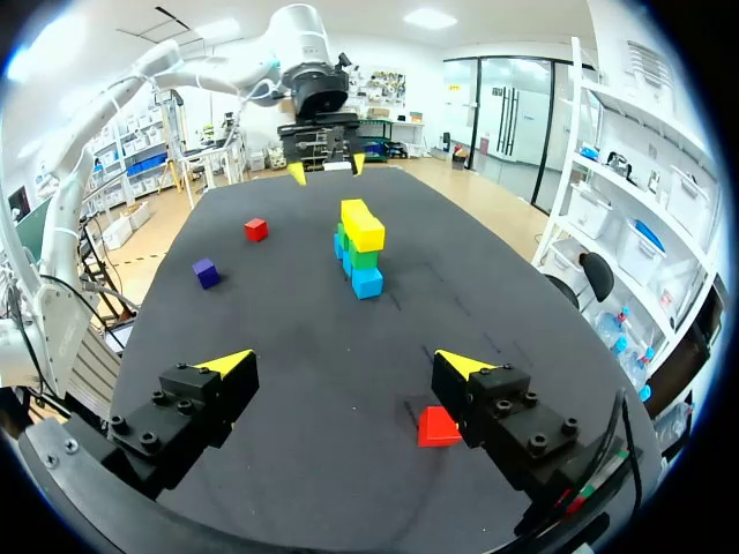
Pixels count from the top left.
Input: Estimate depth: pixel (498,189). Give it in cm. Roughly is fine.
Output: 317
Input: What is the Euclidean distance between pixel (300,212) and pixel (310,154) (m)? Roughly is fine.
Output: 3.36
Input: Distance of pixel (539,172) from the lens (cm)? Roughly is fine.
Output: 257
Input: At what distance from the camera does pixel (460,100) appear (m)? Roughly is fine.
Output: 3.60
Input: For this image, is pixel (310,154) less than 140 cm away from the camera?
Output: nope
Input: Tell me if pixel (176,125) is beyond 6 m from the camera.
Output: nope
